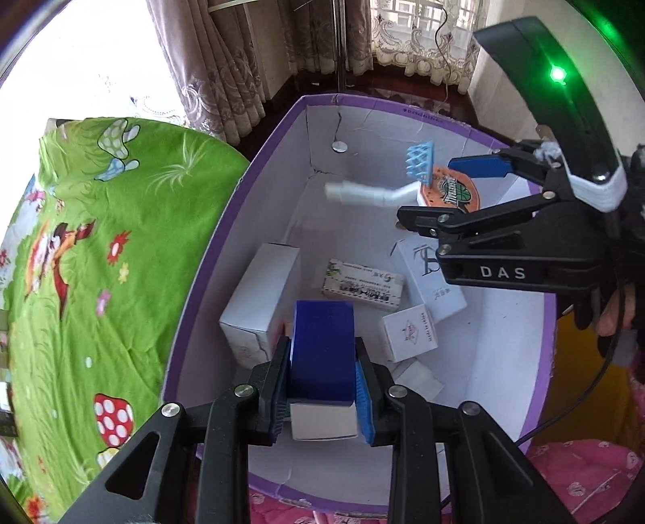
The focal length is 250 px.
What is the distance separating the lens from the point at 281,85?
1.056 metres

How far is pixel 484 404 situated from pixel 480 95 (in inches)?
57.98

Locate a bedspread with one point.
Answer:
(81, 250)

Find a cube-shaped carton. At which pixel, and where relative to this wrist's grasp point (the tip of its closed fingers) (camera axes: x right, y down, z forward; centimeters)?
(410, 332), offset (7.7, 1.0, 6.3)

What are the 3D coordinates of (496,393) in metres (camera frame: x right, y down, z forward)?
(0.158, 0.102, 0.162)

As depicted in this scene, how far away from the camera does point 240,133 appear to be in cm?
89.2

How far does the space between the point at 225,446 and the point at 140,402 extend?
0.135 meters

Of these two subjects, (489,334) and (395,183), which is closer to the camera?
(489,334)

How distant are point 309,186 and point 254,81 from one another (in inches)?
36.97

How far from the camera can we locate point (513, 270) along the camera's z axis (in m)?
0.076

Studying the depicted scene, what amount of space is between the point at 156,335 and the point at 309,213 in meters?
0.209

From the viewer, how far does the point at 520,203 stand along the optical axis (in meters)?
0.080

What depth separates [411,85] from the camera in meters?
1.106

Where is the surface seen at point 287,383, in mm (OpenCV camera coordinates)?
(-13, 43, 95)

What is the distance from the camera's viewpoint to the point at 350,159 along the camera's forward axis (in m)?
0.271

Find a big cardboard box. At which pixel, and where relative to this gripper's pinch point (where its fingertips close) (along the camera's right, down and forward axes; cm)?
(226,258), offset (-6.4, -4.9, 3.4)

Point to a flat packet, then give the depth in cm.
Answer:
(363, 288), 22.6 cm

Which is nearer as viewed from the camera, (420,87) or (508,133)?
(508,133)

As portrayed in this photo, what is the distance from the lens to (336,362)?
9.9 cm

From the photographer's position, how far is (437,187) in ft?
0.495

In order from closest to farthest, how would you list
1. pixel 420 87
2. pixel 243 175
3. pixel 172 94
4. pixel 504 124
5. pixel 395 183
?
pixel 243 175
pixel 395 183
pixel 172 94
pixel 504 124
pixel 420 87
